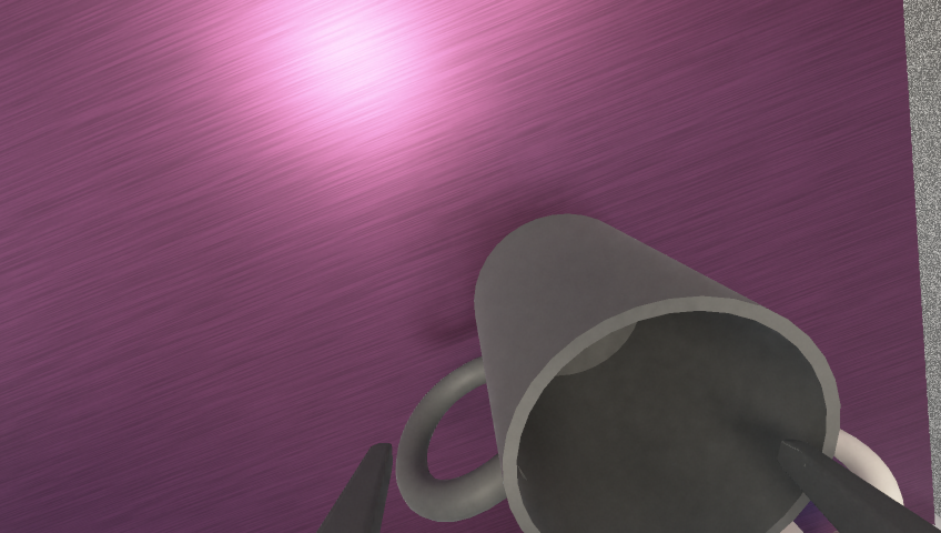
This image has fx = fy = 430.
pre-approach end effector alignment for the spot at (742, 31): right by 75 mm, then up by 100 mm
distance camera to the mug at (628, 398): 161 mm
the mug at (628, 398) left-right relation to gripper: right
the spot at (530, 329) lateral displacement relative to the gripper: left by 11 mm
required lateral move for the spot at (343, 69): left
